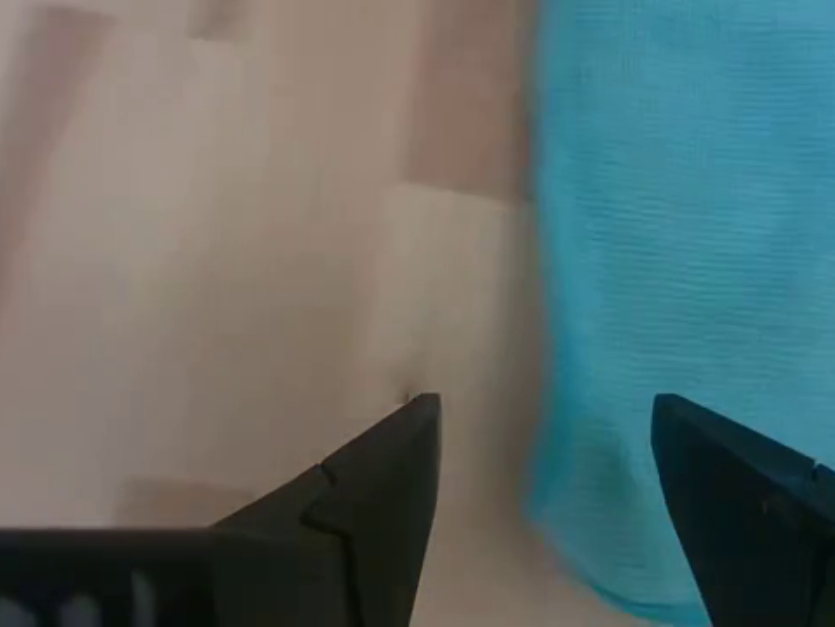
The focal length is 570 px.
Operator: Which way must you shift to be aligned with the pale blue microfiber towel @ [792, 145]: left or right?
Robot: right
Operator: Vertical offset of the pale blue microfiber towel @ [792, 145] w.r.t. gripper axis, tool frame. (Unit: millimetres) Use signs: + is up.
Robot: 47
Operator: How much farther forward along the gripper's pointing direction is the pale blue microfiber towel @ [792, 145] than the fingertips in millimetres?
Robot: 52
